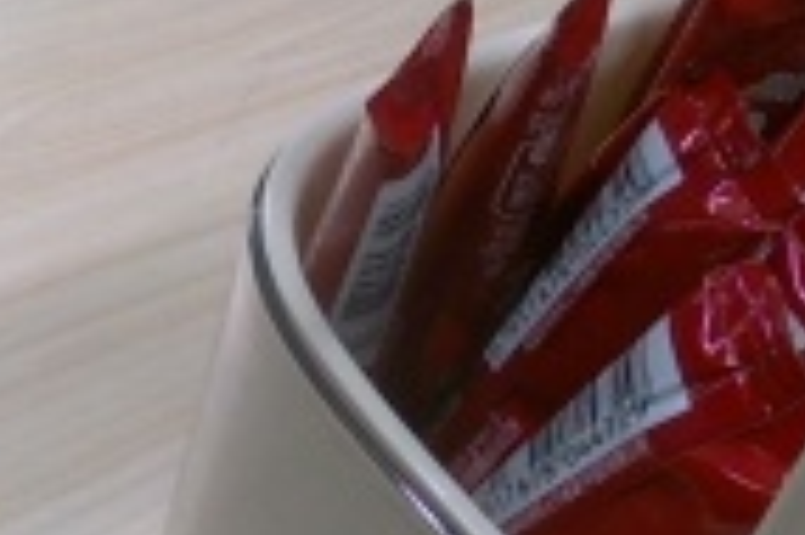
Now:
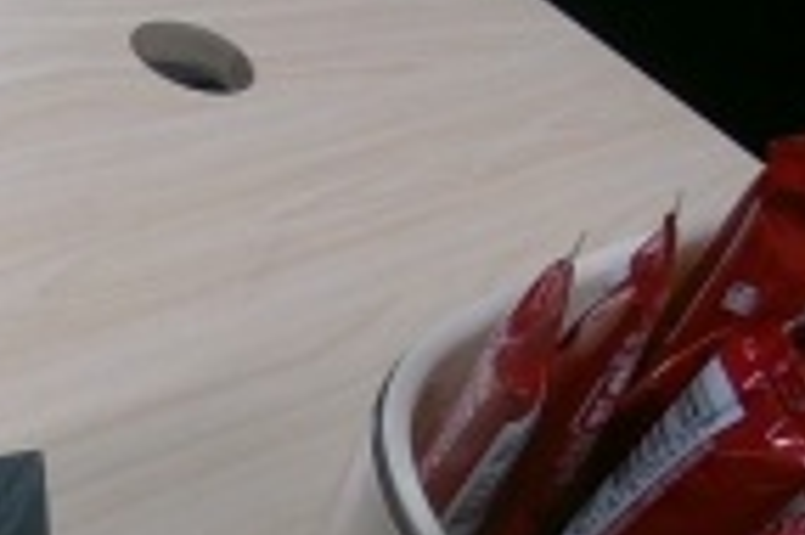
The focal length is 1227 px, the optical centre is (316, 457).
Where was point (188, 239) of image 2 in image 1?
[158, 84]
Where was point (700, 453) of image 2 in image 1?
[635, 227]
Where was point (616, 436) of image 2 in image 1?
[553, 225]
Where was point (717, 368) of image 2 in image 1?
[655, 132]
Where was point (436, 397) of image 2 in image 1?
[324, 177]
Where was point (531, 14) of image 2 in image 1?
out of view
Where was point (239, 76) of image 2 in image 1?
out of view
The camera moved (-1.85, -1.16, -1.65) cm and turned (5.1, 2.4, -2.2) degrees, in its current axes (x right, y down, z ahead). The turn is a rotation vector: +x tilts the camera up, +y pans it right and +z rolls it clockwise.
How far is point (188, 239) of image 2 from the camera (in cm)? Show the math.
Same point in image 1: (158, 84)
Lens distortion: small
With the camera's turn undone = (158, 84) rotated by (-5.1, -2.4, 2.2) degrees = (122, 192)
Disparity in x = 122 - 188 = -66 px
Pixels from centre = 122 - 316 = -194 px
Depth = (focal length * move right - pixels from centre * move ahead) / disparity = (1227 * (-1.85) - (-194) * (-1.65)) / (-66) = (-2269.95 - 320.1) / (-66) = -2590.05 / (-66) = 39.2 cm
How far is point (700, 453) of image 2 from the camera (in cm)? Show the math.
Same point in image 1: (635, 227)
Lens distortion: small
With the camera's turn undone = (635, 227) rotated by (-5.1, -2.4, 2.2) degrees = (583, 351)
Disparity in x = 583 - 700 = -117 px
Pixels from centre = 583 - 316 = 267 px
Depth = (focal length * move right - pixels from centre * move ahead) / disparity = (1227 * (-1.85) - 267 * (-1.65)) / (-117) = (-2269.95 - (-440.55)) / (-117) = -1829.4 / (-117) = 15.6 cm
